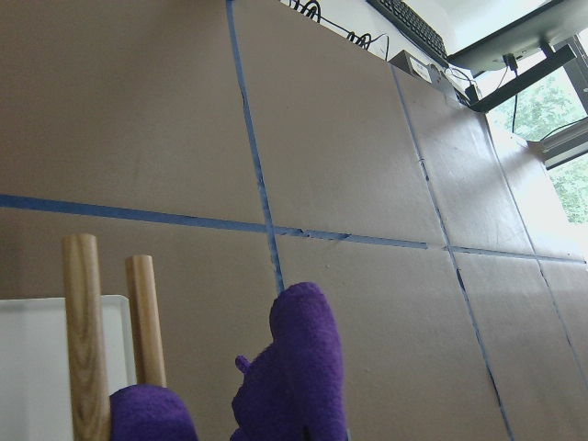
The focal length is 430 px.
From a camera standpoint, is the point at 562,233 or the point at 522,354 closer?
the point at 522,354

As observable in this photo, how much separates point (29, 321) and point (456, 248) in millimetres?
657

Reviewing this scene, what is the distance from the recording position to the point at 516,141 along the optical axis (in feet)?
4.222

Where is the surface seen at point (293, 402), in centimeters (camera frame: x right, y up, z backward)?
(0.0, -6.6, -15.8)

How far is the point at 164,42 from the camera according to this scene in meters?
0.481

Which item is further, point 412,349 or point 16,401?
point 412,349

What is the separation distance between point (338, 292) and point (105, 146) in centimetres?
29.8

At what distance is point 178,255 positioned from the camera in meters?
0.390

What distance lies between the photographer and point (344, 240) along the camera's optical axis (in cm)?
55.7

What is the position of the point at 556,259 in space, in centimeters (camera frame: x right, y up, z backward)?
(67.5, -9.4, -110.0)

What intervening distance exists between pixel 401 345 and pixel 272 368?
41.8 centimetres

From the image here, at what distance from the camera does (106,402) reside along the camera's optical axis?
186 millimetres

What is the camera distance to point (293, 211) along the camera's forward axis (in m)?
0.514

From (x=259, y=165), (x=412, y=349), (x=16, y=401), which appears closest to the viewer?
(x=16, y=401)

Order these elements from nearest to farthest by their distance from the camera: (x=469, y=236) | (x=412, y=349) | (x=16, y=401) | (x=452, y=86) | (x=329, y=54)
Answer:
1. (x=16, y=401)
2. (x=412, y=349)
3. (x=329, y=54)
4. (x=469, y=236)
5. (x=452, y=86)

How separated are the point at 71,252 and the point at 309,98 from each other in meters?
0.486

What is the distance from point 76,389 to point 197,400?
0.184 metres

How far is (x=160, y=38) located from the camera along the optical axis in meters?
0.478

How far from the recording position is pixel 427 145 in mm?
845

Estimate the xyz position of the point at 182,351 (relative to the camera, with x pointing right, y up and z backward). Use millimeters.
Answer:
(-94, -107, -358)

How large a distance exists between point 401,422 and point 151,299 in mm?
376

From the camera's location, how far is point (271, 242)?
1.545ft

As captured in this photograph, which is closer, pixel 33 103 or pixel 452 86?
pixel 33 103
